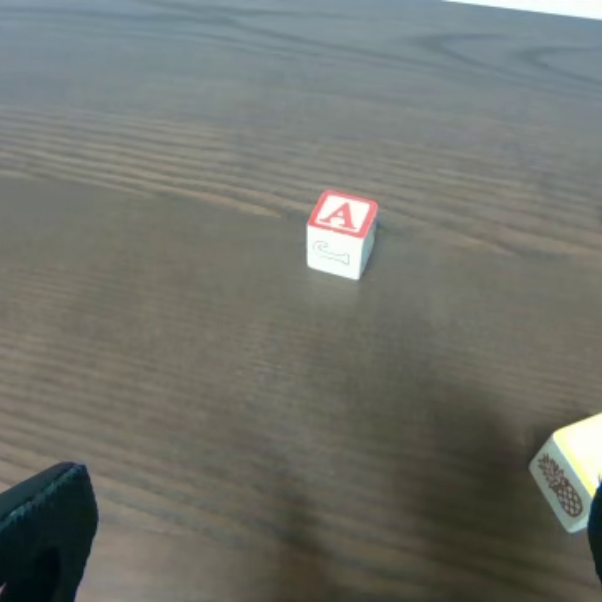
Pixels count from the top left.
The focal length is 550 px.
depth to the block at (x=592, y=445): 19.9 centimetres
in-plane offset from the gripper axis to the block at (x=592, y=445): 9.4 centimetres right / 6.3 centimetres down
